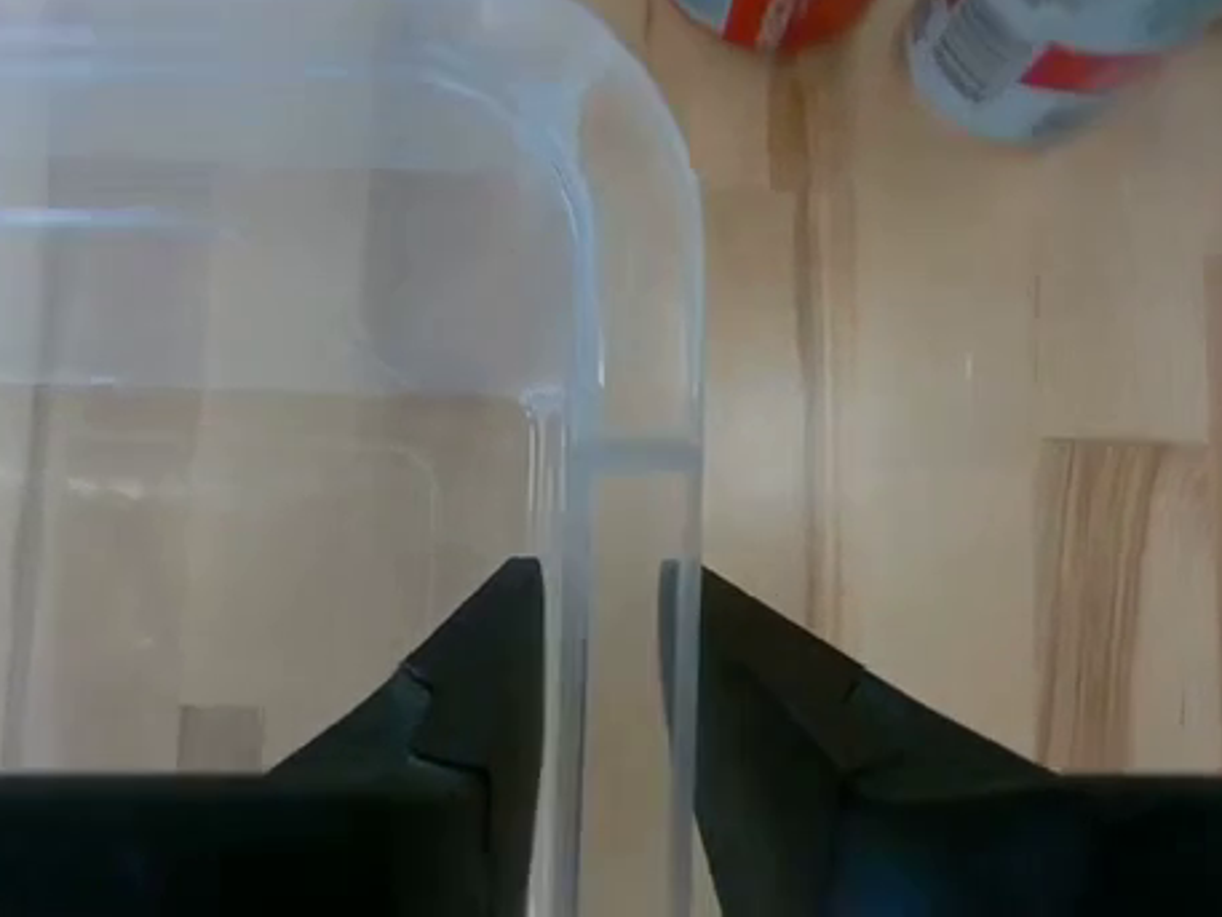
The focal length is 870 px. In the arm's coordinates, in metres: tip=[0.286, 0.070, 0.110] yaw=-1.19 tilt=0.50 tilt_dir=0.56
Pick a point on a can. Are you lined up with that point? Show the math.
Can: at (776, 4)
Going straight down, the gripper lands at: (612, 582)
Offset right in the picture ≈ 0.044 m
Offset up in the picture ≈ 0.139 m
Picture right, in the arm's axes = (cos(yaw), sin(yaw)) = (cos(-1.19), sin(-1.19)) = (0.372, -0.928)
Picture up, in the arm's axes = (-sin(yaw), cos(yaw)) = (0.928, 0.372)
Move = offset right × picture right + offset up × picture up = 0.044 × (0.372, -0.928) + 0.139 × (0.928, 0.372) = (0.145, 0.011) m
Target = tip + move = (0.286, 0.070) + (0.145, 0.011) = (0.431, 0.081) m
Length of the move = √(0.145² + 0.011²) = 0.145 m
Lined up (within 0.02 m)? 0.145 ≥ 0.02, so no
